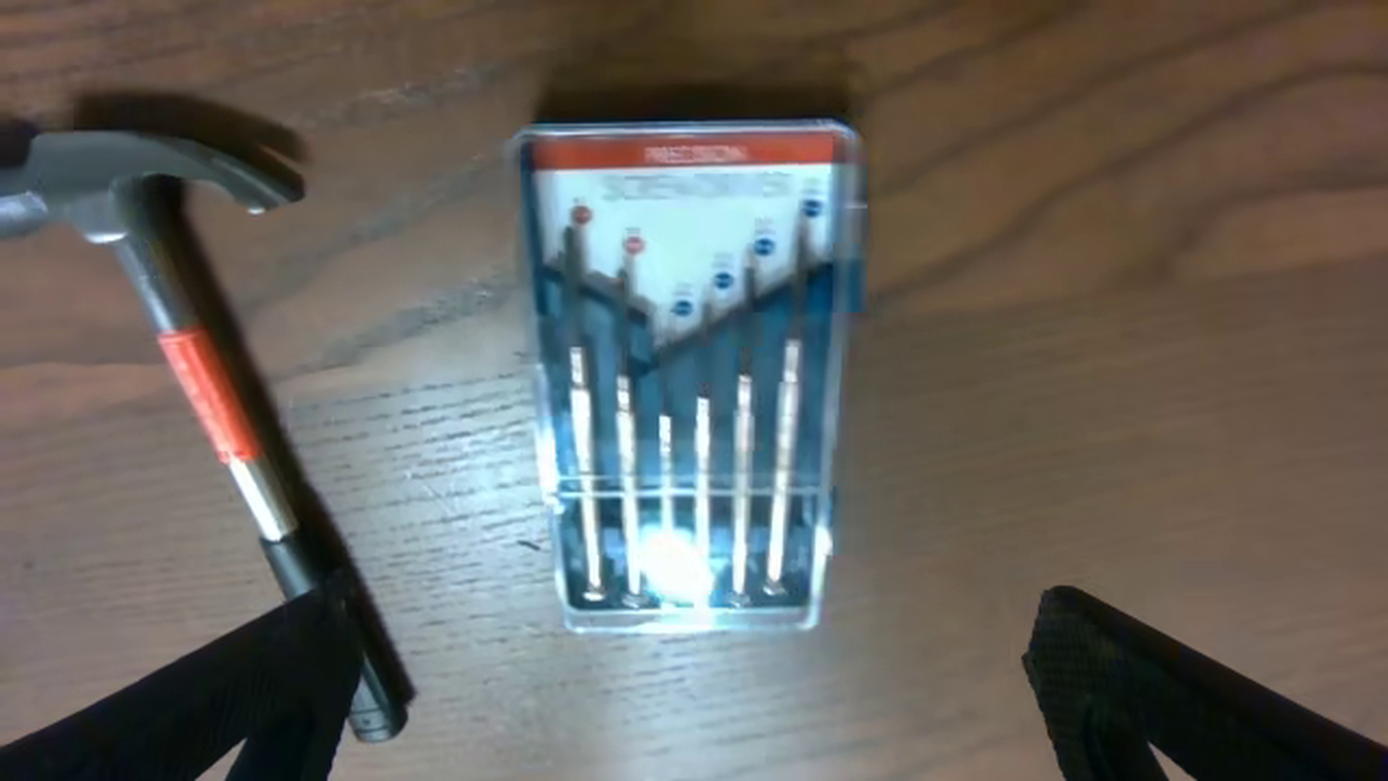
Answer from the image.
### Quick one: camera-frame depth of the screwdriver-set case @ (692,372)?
~16.9 cm.

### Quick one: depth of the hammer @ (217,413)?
~16.6 cm.

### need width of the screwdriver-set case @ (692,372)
~7.2 cm.

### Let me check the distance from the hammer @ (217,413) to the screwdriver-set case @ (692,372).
~11.3 cm.

